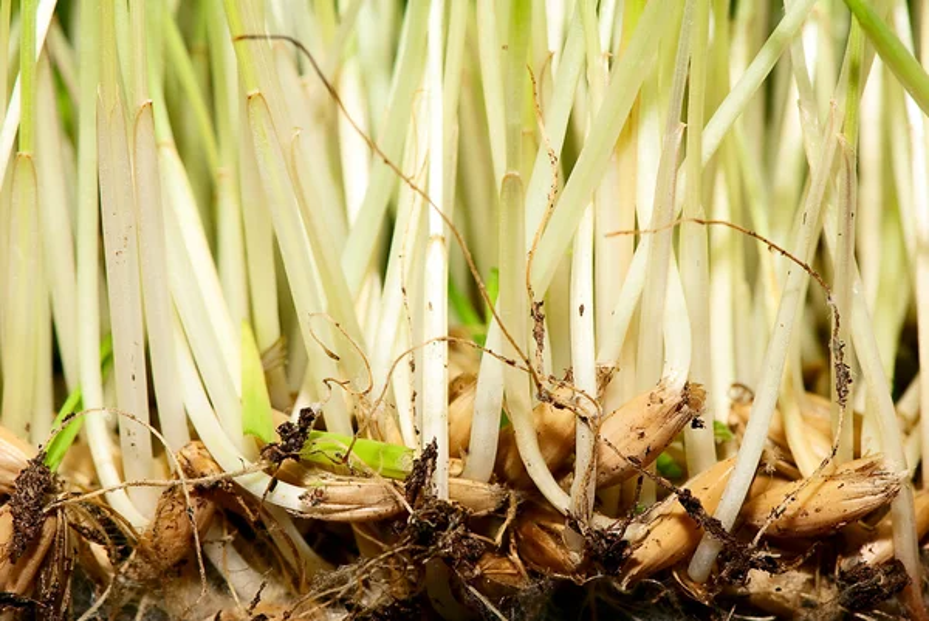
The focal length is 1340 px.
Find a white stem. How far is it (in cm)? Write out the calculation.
Location: (768, 366)
Opposite edges: (703, 579), (833, 115)
Size in pixels = sqrt((833 - 703)^2 + (579 - 115)^2) = 482 px
Real size ≈ 2.2 cm
Distance from the camera = focal length * real size / size in pixels = 1340 * 2.2 / 482 = 6.1 cm
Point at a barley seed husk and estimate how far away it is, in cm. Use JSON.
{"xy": [387, 499], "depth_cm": 6.1}
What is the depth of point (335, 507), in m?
0.06
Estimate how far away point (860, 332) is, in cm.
6.3
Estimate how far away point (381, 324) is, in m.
0.07
